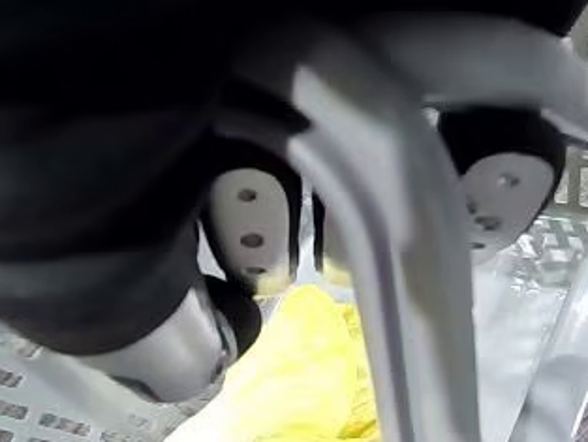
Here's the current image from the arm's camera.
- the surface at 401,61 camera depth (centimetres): 6.7
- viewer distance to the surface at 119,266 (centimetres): 7.1
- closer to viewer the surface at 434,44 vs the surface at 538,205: surface at 434,44
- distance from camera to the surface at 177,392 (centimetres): 10.6
